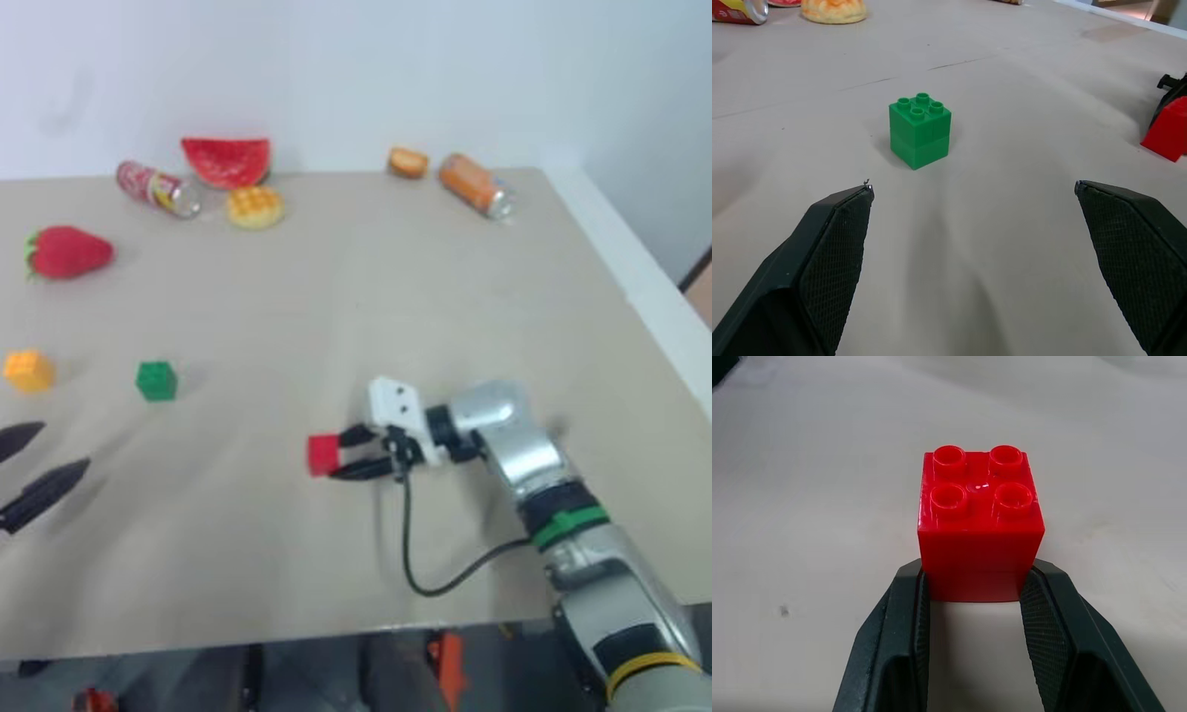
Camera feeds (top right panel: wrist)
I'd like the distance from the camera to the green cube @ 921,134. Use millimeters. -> The camera is 186 mm from the green cube @ 921,134.
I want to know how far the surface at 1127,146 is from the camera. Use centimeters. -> Estimated at 25.2 cm.
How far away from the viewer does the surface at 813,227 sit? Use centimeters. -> Somewhere near 6.7 cm.
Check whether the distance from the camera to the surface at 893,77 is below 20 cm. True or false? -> false
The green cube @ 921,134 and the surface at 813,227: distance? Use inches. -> About 5.0 in, straight-line.
